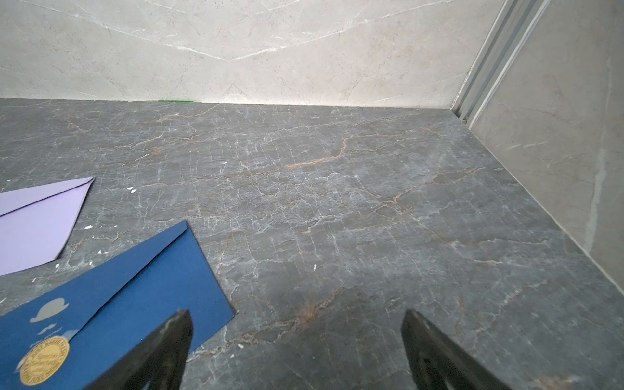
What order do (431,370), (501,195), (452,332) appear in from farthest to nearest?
(501,195), (452,332), (431,370)

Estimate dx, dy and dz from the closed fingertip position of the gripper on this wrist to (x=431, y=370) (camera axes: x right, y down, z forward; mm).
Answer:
(45, 6, -19)

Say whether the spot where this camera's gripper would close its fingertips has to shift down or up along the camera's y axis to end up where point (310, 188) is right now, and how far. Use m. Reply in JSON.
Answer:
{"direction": "up", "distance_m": 0.058}

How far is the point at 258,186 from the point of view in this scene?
26.0cm

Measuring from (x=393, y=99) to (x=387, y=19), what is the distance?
11.5cm

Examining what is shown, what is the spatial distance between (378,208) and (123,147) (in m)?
0.346

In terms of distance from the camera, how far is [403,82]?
0.377m

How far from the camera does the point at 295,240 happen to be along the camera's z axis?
0.212 metres

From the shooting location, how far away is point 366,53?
353 millimetres

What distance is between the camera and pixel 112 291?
17.6cm

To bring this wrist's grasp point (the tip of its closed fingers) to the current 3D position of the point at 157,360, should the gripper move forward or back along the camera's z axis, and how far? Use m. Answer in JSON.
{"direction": "back", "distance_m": 0.023}

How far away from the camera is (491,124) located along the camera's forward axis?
0.371 m

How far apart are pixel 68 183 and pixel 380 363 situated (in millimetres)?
362

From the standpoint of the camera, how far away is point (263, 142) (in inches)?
12.58

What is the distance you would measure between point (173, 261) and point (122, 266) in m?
0.042

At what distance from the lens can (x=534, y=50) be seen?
31.7cm

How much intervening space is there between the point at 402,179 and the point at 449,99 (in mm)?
230

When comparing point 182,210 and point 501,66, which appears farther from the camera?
point 501,66

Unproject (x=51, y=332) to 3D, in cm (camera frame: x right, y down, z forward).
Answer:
(-17.8, 9.2, 15.6)

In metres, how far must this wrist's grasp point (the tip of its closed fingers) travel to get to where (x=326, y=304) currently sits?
0.086

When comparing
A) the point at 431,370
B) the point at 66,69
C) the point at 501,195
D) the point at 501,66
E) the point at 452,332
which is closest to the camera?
the point at 431,370

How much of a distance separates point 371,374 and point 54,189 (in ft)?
1.184

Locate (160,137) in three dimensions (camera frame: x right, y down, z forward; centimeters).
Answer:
(-20.5, -7.9, 32.0)

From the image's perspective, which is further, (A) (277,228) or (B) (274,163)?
(B) (274,163)

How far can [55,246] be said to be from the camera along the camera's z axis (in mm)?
201

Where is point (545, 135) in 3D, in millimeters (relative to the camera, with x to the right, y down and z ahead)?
(346, -79, 308)

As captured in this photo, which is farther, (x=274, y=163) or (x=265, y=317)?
(x=274, y=163)
